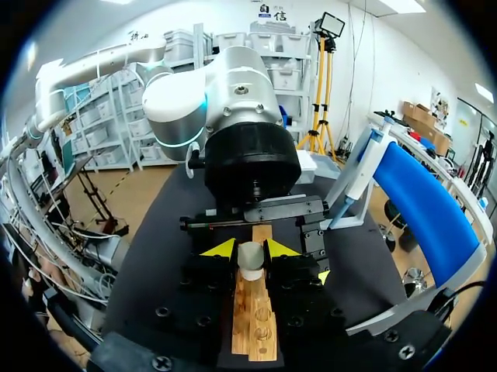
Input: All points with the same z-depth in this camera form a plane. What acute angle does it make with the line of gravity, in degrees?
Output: 38
